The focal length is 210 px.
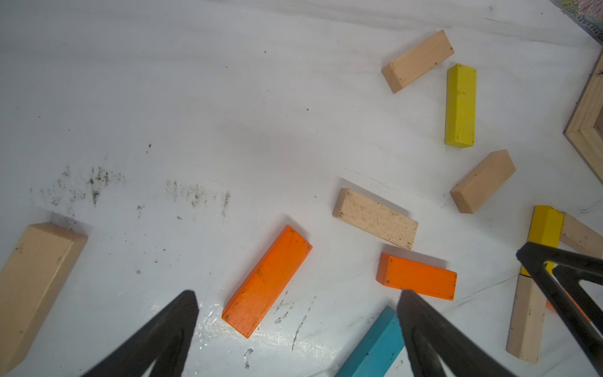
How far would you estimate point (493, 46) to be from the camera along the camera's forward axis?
28.1 cm

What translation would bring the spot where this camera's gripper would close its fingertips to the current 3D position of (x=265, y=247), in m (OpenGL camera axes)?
(-0.031, -0.004, -0.100)

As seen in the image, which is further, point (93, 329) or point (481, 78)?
point (481, 78)

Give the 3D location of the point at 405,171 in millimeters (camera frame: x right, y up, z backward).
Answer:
(119, 13, -237)

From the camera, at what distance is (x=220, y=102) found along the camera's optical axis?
193 mm

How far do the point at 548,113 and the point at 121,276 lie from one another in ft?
1.767

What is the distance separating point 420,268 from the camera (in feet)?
0.717

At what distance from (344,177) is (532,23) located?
36.5cm

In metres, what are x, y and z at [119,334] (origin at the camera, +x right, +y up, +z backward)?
(-0.141, -0.111, -0.166)

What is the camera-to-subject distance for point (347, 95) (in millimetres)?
224

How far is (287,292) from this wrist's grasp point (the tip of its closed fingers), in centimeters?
11.3

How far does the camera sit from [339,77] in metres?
0.223

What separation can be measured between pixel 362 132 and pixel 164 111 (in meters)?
0.189

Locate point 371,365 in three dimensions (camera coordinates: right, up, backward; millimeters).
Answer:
(68, -160, -199)

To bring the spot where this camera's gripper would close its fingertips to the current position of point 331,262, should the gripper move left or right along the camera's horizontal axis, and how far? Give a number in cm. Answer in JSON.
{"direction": "right", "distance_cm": 3.2}

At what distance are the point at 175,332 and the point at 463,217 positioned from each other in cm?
30.1

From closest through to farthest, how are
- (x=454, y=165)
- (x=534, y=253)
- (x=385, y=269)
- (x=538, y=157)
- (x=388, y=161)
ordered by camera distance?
1. (x=534, y=253)
2. (x=385, y=269)
3. (x=388, y=161)
4. (x=454, y=165)
5. (x=538, y=157)

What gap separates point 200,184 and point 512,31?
0.443m

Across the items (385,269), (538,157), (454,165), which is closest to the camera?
(385,269)

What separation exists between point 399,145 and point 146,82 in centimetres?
25.2

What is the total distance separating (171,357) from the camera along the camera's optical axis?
0.265ft

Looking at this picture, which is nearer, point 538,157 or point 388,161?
point 388,161

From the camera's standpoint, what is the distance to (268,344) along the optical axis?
192 mm

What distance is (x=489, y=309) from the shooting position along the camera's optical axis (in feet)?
0.841

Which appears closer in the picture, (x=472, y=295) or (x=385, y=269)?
(x=385, y=269)

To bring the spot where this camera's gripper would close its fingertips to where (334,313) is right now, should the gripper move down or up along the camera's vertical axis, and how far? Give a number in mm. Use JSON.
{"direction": "down", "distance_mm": 69}

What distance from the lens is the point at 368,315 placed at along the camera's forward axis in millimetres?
217
